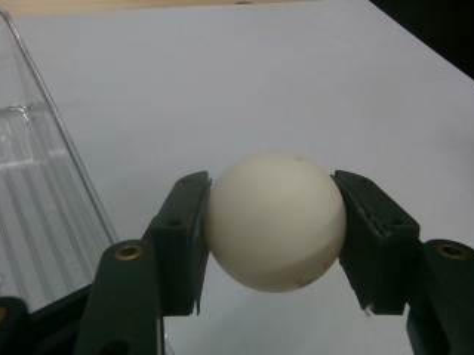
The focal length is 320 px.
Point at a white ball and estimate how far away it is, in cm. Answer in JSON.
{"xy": [276, 218], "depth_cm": 6.9}
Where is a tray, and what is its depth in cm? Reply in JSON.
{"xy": [21, 234], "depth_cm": 18.2}
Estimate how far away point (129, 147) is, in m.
0.239
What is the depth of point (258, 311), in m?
0.196
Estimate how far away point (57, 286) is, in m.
0.172
